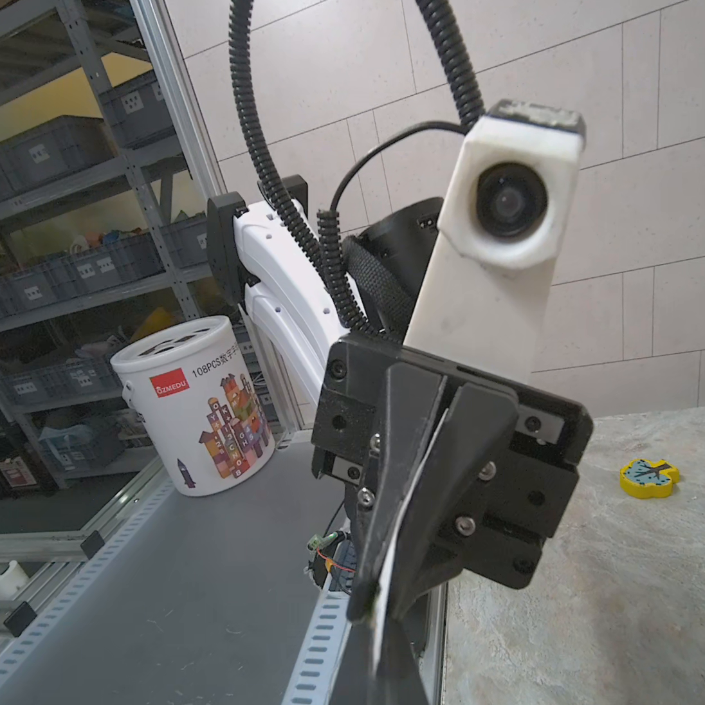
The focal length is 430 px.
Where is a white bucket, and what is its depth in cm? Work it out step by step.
Position in the image: (181, 372)
Edges: (165, 329), (226, 488)
Size in the image = √((226 − 165)² + (488 − 329)²) = 170 px
True size ≈ 26.7 cm
Depth = focal length × true size ÷ size in the image = 430 × 26.7 ÷ 170 = 67.5 cm
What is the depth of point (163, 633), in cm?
47.6
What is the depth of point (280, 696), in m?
0.380
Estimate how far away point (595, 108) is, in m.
0.520
